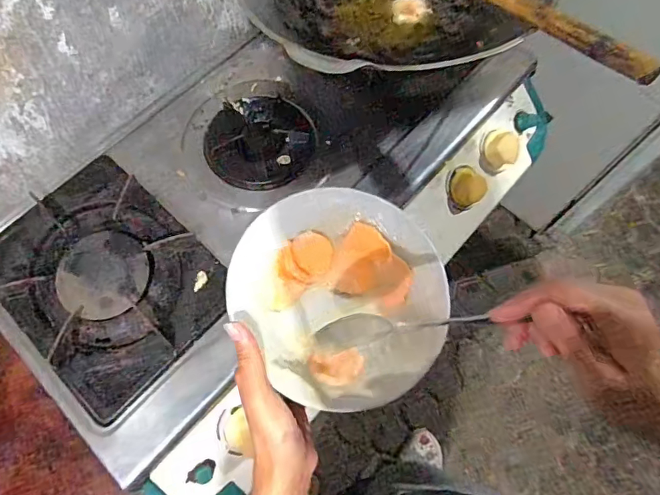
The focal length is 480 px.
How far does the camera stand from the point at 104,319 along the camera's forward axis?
510 millimetres

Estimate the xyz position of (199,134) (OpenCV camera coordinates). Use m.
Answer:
(-0.171, -0.148, 0.611)

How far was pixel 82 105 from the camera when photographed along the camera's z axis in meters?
0.619

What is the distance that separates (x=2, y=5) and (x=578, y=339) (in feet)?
1.898

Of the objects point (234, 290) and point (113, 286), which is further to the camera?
point (113, 286)

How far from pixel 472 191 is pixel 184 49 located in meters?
0.462

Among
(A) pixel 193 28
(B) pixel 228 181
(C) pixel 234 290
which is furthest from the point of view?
(A) pixel 193 28

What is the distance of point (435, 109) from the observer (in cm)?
62.8

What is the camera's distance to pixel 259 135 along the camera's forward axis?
0.608 m

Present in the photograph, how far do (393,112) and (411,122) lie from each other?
0.088 feet

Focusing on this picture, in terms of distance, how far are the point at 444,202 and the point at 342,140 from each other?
16.4 cm

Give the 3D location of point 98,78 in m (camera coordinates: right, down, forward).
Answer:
(-0.309, -0.226, 0.610)

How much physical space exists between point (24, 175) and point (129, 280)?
0.257 meters

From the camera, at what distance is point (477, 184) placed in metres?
0.668

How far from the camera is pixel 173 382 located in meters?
0.496

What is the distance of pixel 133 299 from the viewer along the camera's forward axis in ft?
1.700

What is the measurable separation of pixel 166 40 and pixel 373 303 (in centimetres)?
49.2

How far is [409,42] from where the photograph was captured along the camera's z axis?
630 millimetres

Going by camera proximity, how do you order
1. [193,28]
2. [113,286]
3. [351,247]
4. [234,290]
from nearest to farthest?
[234,290] → [351,247] → [113,286] → [193,28]

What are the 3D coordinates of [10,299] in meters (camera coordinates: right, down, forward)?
(-0.350, 0.057, 0.512)

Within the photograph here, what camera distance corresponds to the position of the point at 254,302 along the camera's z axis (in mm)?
366

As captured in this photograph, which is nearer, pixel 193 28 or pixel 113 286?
pixel 113 286

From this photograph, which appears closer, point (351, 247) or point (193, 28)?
point (351, 247)
